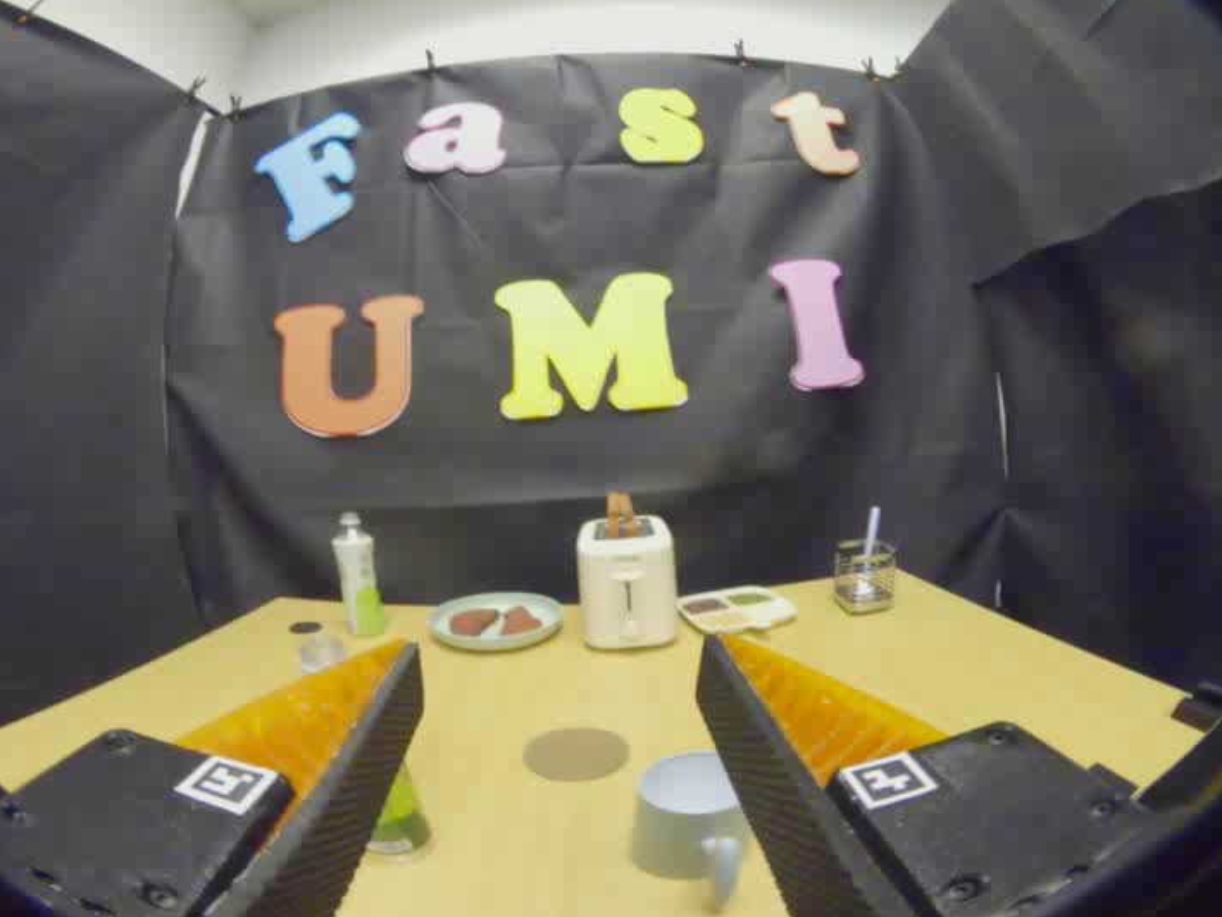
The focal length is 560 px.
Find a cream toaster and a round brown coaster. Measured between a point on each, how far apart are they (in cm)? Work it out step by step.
Cream toaster: pixel (628, 580), depth ≈ 66.7 cm
Round brown coaster: pixel (576, 754), depth ≈ 40.9 cm
Gap in the image plane ≈ 13.2 cm
Depth gap = 66.7 - 40.9 = 25.8 cm
Total distance = sqrt(gap in the image plane^2 + depth gap^2) = sqrt(13.2^2 + 25.8^2) = 29.0 cm
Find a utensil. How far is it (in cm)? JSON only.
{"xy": [866, 573], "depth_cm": 68.9}
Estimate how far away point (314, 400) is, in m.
1.029
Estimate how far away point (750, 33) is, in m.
1.080
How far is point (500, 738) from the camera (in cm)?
44.6
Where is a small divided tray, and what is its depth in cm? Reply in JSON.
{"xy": [736, 611], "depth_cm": 72.8}
